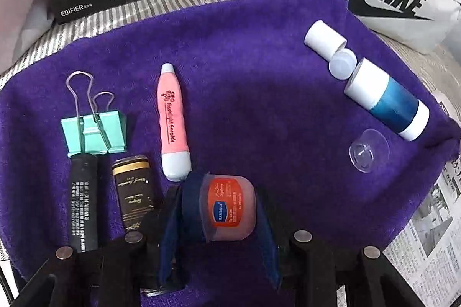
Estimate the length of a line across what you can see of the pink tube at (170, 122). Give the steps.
True size ≈ 1.5 cm
Edges: (159, 124), (184, 120)
Apparent size = √((184 − 159)² + (124 − 120)²) = 25 px
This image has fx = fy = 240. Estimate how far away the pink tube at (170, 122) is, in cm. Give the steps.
Distance from the camera = focal length × true size ÷ apparent size = 240 × 1.5 ÷ 25 = 14.4 cm
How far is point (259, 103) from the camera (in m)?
0.168
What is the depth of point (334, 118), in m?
0.166
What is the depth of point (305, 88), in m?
0.179
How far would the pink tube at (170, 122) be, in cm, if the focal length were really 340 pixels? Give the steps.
Distance from the camera = focal length × true size ÷ apparent size = 340 × 1.5 ÷ 25 = 20.4 cm
